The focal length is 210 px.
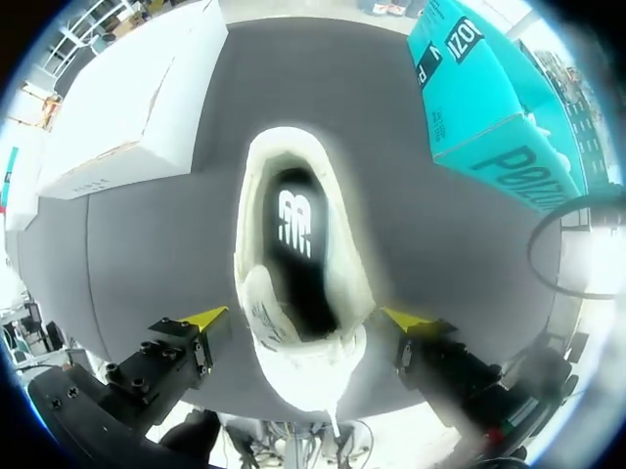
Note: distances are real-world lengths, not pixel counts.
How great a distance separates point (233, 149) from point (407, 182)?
0.699ft

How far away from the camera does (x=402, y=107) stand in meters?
0.224

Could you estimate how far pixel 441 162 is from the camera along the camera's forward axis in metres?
0.220

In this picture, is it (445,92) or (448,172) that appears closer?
(445,92)

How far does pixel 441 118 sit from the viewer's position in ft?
0.618

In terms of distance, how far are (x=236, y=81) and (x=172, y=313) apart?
0.327m

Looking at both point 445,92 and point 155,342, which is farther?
point 445,92

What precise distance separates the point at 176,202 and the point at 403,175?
28.1 cm

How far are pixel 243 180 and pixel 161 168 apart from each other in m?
0.101

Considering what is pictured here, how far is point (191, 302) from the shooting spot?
22.0 centimetres

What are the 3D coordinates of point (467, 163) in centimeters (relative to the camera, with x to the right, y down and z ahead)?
(20.8, -9.3, 19.6)

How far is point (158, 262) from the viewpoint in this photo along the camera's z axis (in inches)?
8.58

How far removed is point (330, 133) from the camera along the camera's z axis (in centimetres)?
22.2

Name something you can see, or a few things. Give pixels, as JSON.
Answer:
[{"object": "dark insole", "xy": [293, 229]}]

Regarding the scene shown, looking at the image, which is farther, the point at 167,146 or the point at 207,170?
the point at 207,170

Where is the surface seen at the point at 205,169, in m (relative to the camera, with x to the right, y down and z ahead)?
(-0.120, -0.079, 0.218)

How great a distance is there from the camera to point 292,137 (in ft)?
0.358

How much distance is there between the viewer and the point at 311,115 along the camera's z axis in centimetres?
22.1
